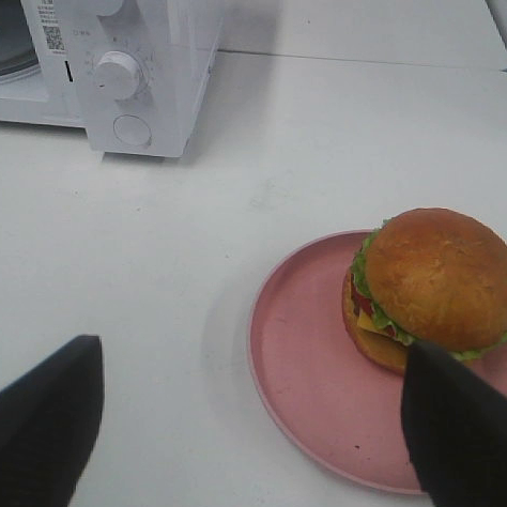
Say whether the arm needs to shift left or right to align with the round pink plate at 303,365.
Right

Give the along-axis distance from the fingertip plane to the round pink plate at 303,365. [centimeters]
22.6 cm

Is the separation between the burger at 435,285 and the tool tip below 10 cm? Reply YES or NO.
NO

